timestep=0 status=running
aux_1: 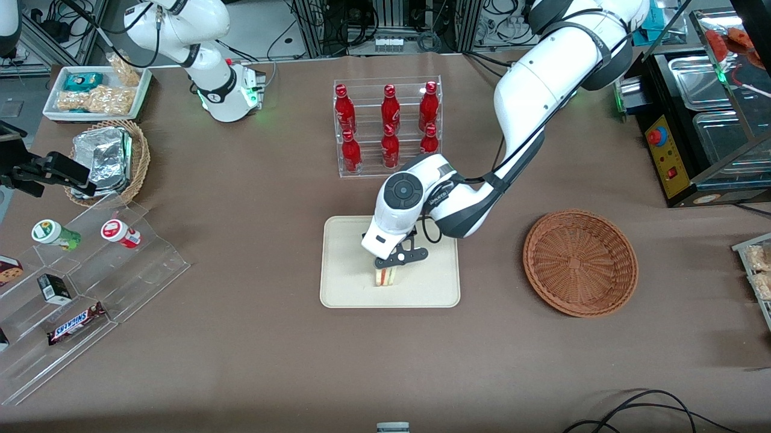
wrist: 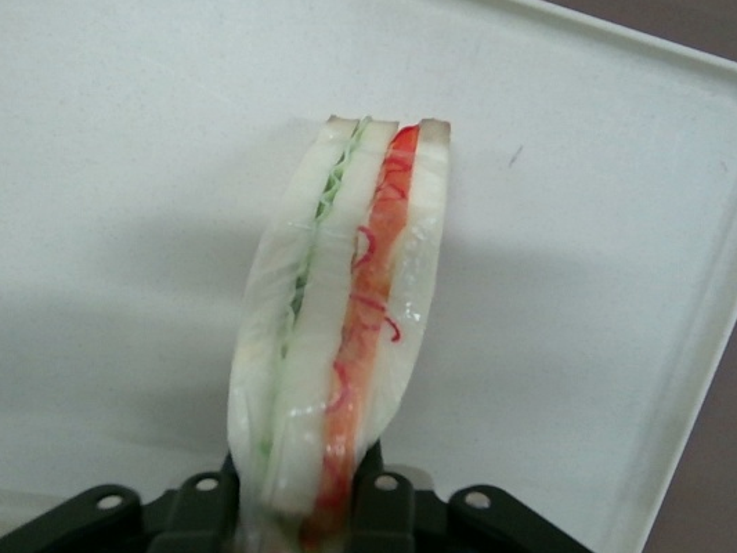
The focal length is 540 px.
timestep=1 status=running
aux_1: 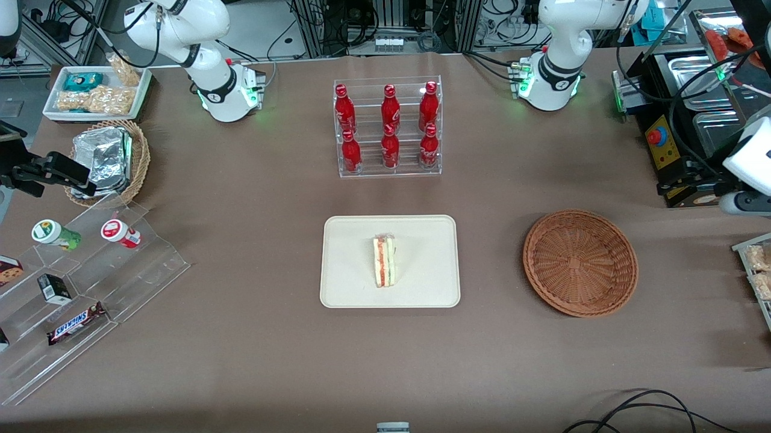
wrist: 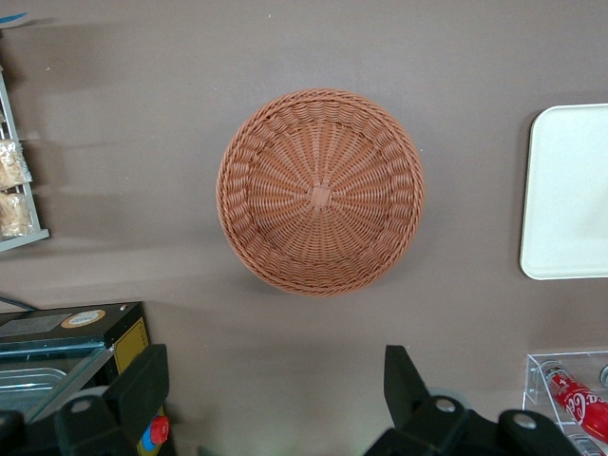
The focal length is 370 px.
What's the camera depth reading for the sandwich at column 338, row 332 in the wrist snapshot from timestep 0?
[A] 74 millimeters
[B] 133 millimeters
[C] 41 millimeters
[B]
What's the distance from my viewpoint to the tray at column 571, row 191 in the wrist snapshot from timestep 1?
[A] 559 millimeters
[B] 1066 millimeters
[A]
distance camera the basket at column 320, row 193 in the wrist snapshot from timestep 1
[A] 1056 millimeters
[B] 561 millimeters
[B]
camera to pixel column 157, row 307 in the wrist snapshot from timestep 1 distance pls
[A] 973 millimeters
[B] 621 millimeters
[B]
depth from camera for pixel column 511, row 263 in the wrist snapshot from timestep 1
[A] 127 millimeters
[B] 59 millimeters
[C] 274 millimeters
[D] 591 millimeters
[D]
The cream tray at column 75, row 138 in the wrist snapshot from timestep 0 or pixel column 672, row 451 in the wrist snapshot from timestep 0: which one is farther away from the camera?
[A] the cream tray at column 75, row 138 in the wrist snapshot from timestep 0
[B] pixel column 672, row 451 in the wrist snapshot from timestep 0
[B]
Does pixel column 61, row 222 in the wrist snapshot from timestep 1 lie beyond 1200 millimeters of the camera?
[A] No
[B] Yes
[A]
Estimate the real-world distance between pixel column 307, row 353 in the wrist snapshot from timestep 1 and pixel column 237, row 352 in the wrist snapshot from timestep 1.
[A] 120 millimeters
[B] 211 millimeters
[A]
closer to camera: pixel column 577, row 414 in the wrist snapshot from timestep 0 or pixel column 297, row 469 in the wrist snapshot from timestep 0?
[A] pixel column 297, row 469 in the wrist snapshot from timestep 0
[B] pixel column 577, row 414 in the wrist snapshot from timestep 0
[A]
